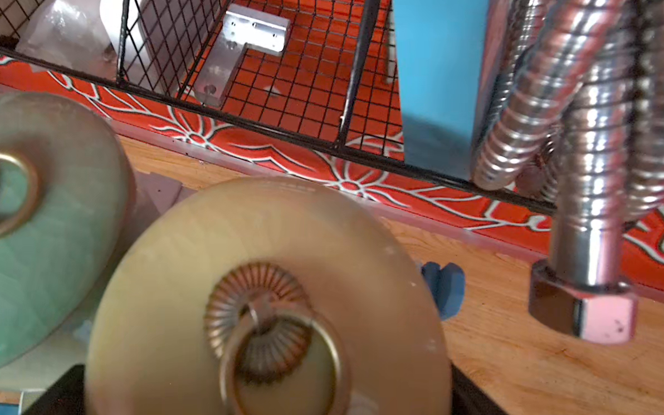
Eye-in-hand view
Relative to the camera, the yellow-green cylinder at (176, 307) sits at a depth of 7 cm.
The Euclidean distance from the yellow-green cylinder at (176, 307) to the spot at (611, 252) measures 11 cm.
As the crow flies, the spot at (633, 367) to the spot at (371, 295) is 51 cm.
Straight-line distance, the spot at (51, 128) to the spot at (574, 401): 52 cm.
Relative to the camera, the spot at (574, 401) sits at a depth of 45 cm.
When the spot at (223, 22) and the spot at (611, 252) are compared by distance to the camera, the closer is the spot at (611, 252).
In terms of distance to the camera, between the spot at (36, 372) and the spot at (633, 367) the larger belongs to the spot at (633, 367).
